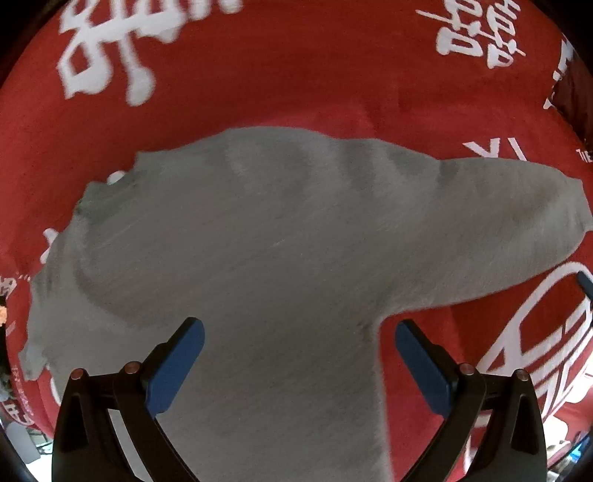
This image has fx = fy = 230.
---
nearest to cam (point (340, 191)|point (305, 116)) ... point (340, 191)
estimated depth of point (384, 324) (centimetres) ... 14.0
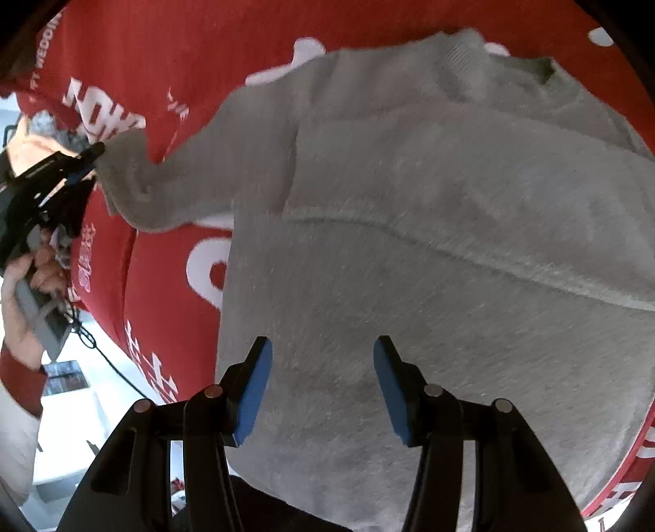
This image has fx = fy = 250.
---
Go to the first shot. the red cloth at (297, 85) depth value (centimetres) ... 17.0
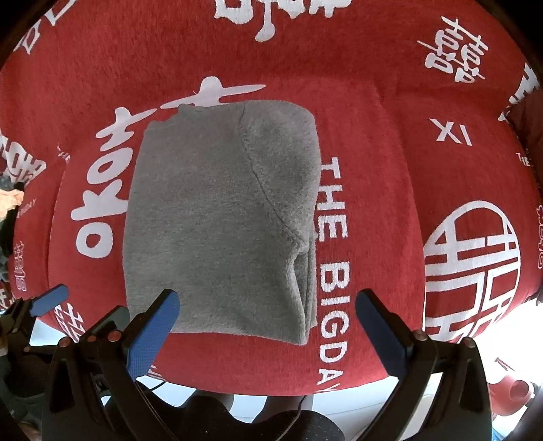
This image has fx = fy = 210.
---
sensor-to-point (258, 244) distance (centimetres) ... 17.2
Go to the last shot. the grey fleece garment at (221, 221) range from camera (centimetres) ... 18.1
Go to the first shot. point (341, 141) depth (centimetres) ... 18.4
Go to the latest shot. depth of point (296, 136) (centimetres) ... 17.9
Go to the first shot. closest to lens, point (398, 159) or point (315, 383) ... point (315, 383)
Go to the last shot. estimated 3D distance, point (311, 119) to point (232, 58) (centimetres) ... 18.1
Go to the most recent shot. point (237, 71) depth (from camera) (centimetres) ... 26.7
